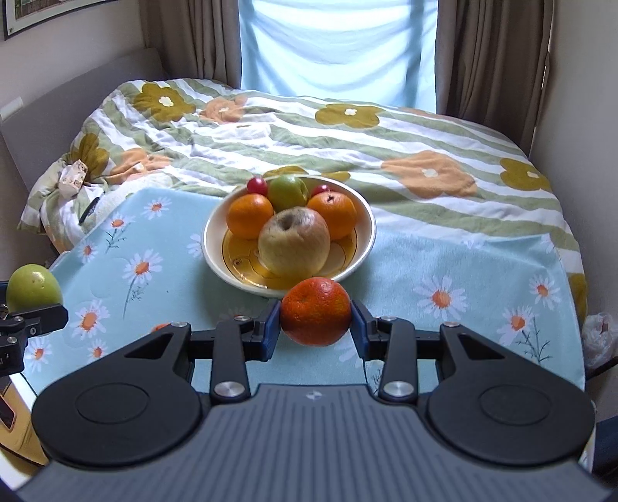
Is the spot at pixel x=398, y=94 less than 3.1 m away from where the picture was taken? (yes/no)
Yes.
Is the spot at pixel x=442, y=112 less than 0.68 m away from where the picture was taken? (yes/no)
No.
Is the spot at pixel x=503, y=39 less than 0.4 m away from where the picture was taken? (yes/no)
No.
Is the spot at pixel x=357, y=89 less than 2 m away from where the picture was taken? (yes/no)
Yes.
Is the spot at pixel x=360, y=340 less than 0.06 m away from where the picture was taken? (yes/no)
No.
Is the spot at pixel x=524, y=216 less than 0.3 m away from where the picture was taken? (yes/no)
No.
